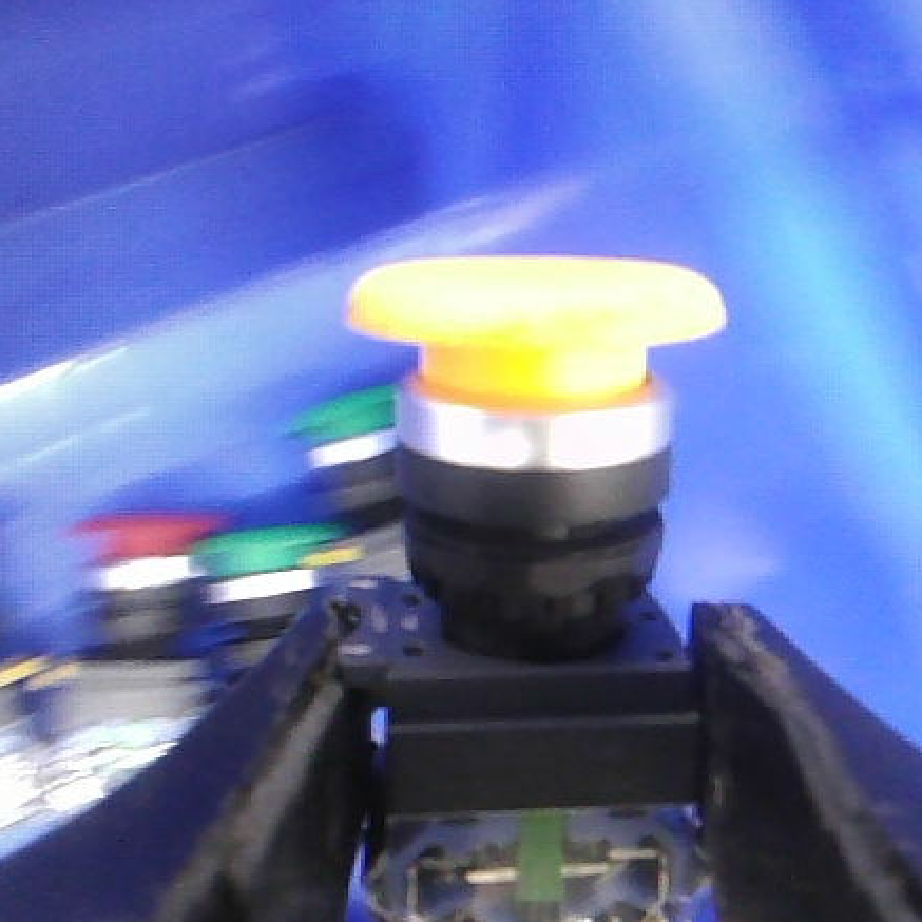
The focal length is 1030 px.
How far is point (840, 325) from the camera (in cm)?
18.3
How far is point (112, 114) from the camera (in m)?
0.29
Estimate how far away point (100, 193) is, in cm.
32.6
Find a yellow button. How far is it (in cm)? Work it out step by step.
Pixel: (513, 330)
Opposite edges: (363, 332), (712, 332)
Apparent size = 712 - 363 = 349 px
Real size ~ 3.5 cm
Depth = focal length * real size / apparent size = 1030 * 3.5 / 349 = 10.3 cm
